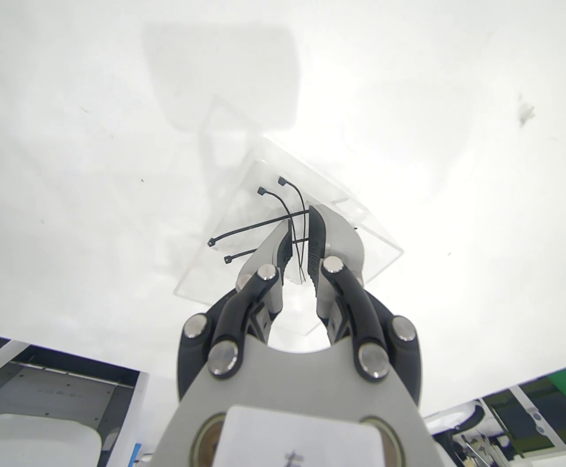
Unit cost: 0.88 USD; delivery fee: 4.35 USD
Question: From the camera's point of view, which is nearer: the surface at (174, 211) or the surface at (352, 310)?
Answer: The surface at (352, 310) is nearer the lens.

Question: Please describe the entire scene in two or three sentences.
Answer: A grey and black two-fingered gripper extends from the bottom of the view over a white surface. Between and around its fingertips lie several thin black cable ties in a clear, angular container. Beyond the edge of the surface, assorted equipment is partly visible in the lower corners.

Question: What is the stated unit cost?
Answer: The stated unit cost is 0.88 USD.

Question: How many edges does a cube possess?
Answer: A cube possesses twelve edges.

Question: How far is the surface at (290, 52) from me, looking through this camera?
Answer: 9.3 centimeters, roughly.

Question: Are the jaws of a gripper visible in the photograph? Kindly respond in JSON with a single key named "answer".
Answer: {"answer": "yes"}

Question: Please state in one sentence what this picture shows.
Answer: The picture shows a robotic gripper positioned over a transparent container holding several black cable ties on a white surface.

